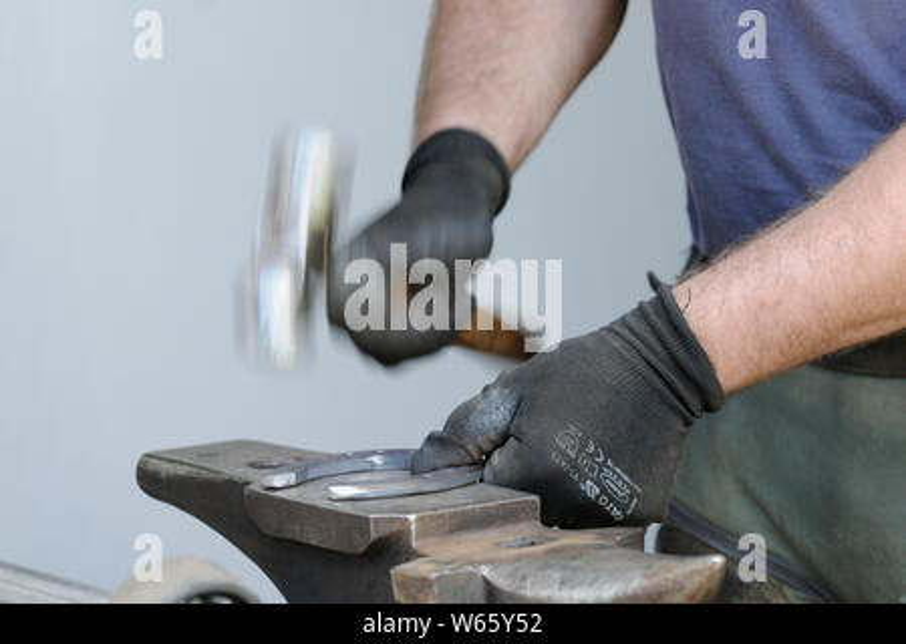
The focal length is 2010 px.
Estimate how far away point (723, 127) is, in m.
1.360
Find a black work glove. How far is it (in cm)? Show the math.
Position in the image: (590, 421)
Opposite edges: (413, 469), (711, 369)
Apparent span = sqrt((711 - 413)^2 + (469 - 369)^2) = 314 px
Actual span: about 17.8 cm
Distance from the camera = focal length * actual span / apparent span = 2010 * 17.8 / 314 = 113.9 cm
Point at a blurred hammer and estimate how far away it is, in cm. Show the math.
Position in the image: (309, 252)
Opposite edges: (270, 151), (506, 357)
Apparent span = sqrt((506 - 270)^2 + (357 - 151)^2) = 313 px
Actual span: about 19.5 cm
Distance from the camera = focal length * actual span / apparent span = 2010 * 19.5 / 313 = 125.2 cm
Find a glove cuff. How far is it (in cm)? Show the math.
Position in the image: (687, 351)
Opposite edges: (651, 272), (715, 409)
Apparent span = sqrt((715 - 651)^2 + (409 - 272)^2) = 151 px
Actual span: about 8.6 cm
Distance from the camera = focal length * actual span / apparent span = 2010 * 8.6 / 151 = 114.5 cm
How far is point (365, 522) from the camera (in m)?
1.040
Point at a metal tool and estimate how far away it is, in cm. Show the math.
Position in the image: (411, 538)
Opposite edges: (141, 486), (717, 590)
Apparent span = sqrt((717 - 141)^2 + (590 - 486)^2) = 585 px
Actual span: about 30.9 cm
Distance from the camera = focal length * actual span / apparent span = 2010 * 30.9 / 585 = 106.2 cm
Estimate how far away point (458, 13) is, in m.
1.498
